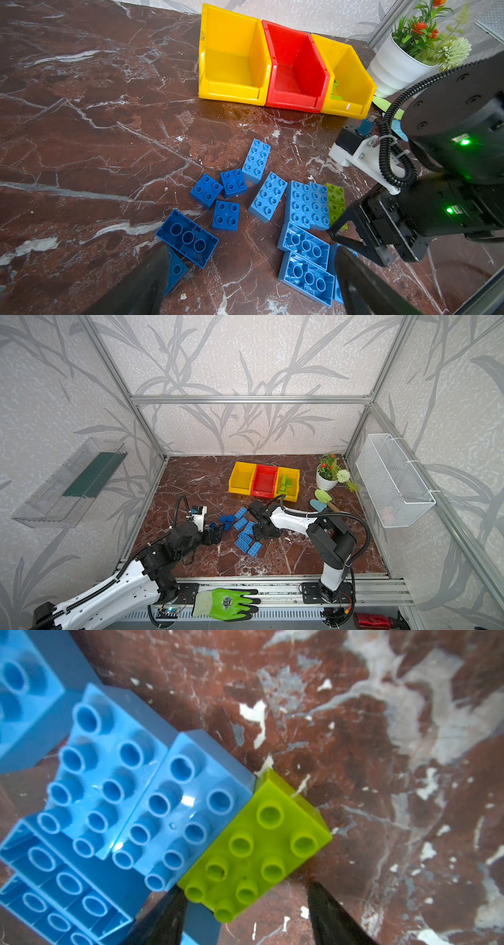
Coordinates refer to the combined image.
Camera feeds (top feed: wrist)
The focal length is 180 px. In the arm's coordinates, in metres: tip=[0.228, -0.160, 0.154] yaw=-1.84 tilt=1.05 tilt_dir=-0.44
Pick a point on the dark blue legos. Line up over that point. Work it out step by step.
Dark blue legos: pixel (188, 236)
Spot straight below the gripper: (215, 269)
Gap right in the picture ≈ -0.037 m
Gap up in the picture ≈ 0.029 m
Picture right, in the arm's axes = (cos(yaw), sin(yaw)) = (cos(-1.84), sin(-1.84)) = (-0.266, -0.964)
Picture up, in the arm's axes = (-sin(yaw), cos(yaw)) = (0.964, -0.266)
Move = gap right × picture right + gap up × picture up = -0.037 × (-0.266, -0.964) + 0.029 × (0.964, -0.266) = (0.038, 0.028) m
Target = tip + move = (0.228, -0.160) + (0.038, 0.028) = (0.266, -0.132) m
Distance to move = √(0.038² + 0.028²) = 0.047 m
Lined up to begin with (within 0.02 m)? 0.047 ≥ 0.02, so no
